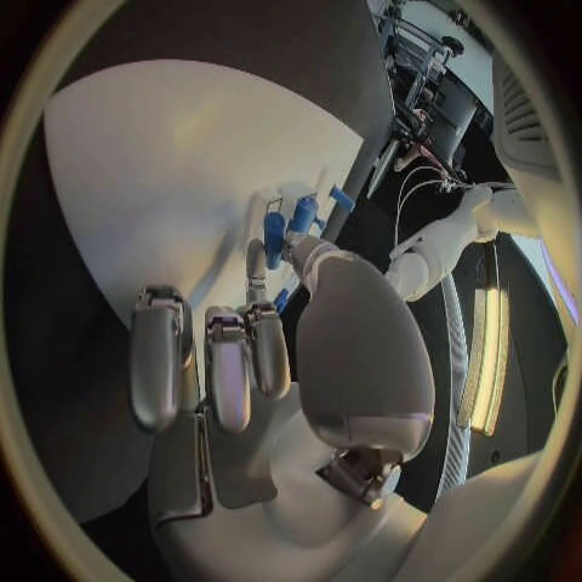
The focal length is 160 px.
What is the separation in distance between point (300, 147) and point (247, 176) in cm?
6.1

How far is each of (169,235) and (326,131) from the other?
17.2 cm

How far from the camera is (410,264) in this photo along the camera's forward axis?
0.932 ft

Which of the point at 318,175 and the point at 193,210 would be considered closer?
the point at 193,210

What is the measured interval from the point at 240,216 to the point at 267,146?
4.7 centimetres

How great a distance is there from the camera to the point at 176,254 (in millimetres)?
85

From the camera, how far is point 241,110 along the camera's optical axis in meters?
0.067

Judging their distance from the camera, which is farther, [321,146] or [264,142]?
[321,146]

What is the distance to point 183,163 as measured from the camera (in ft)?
0.197

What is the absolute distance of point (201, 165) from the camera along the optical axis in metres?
0.069

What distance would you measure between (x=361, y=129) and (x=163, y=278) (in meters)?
0.333

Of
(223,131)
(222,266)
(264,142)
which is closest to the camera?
(223,131)

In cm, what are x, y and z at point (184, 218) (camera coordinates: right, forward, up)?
(-5.8, 7.9, 3.2)

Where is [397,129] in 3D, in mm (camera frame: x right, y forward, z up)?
(416, 421, 490)

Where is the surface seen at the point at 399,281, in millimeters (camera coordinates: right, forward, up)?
(229, 289, 13)

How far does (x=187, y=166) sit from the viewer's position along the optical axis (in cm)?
6.3

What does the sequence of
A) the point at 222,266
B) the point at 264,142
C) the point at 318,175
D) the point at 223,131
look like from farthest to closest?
the point at 318,175
the point at 222,266
the point at 264,142
the point at 223,131

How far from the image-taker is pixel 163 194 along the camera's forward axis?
60mm

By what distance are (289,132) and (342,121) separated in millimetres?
109

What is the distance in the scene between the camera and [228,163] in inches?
3.23

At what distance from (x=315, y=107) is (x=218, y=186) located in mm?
105

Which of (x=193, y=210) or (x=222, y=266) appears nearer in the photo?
(x=193, y=210)

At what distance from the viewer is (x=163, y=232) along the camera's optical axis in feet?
0.230
